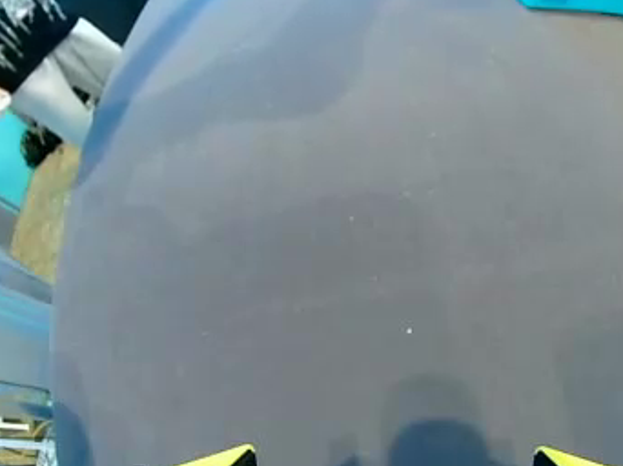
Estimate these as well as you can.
Tell which is farther away: the surface at (592, 126) or the surface at (104, 323). -> The surface at (104, 323)
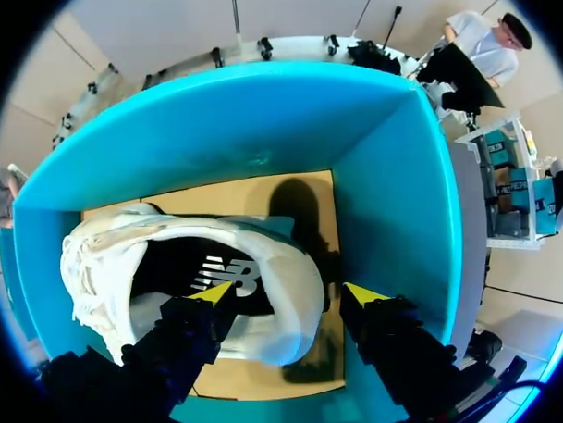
Tell which is farther away: the surface at (235, 190) or the surface at (371, 162). -> The surface at (235, 190)
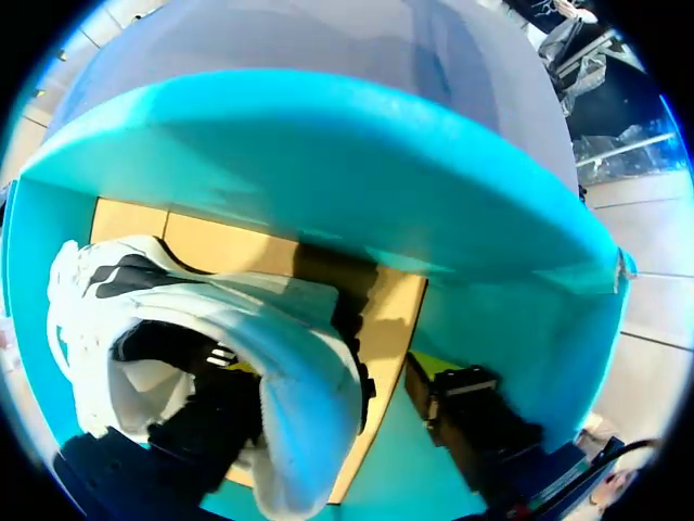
Tell which is farther away: the surface at (454, 341) or the surface at (365, 75). -> The surface at (365, 75)
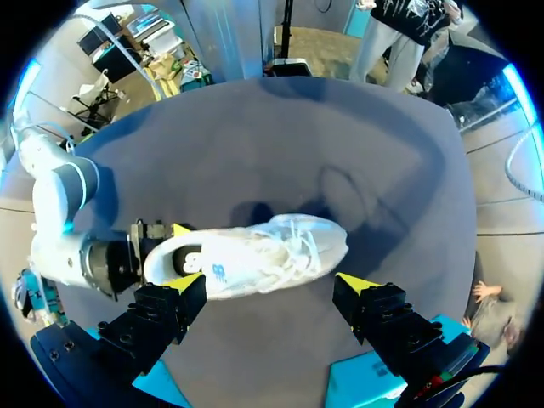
Tell which is farther away: the surface at (195, 123) or the surface at (178, 339). -> The surface at (195, 123)
